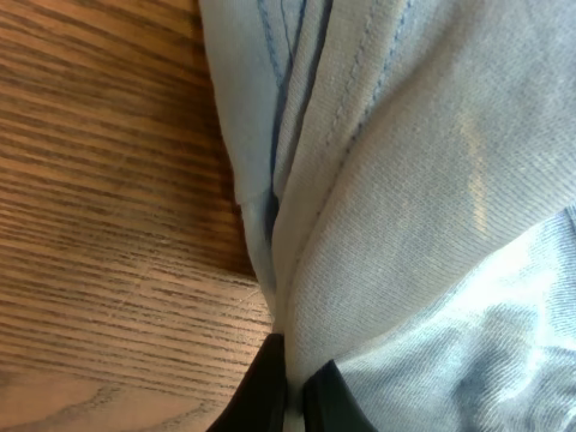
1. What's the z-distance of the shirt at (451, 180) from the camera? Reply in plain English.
The range from the camera to the shirt at (451, 180) is 99mm.
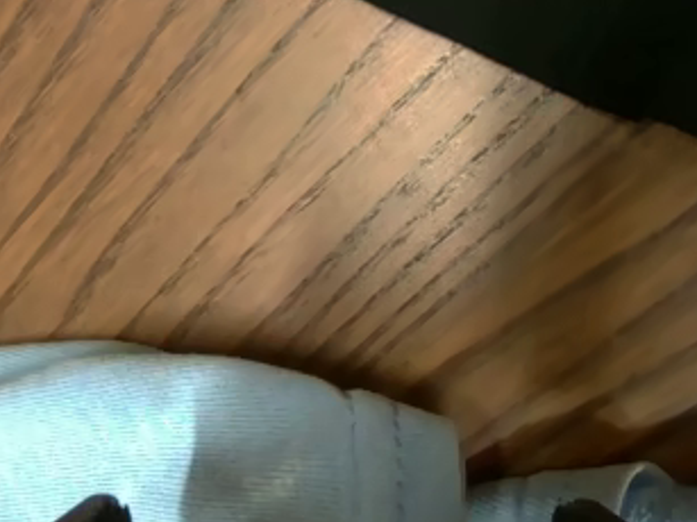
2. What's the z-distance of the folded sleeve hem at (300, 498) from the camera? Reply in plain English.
The range from the camera to the folded sleeve hem at (300, 498) is 103mm.
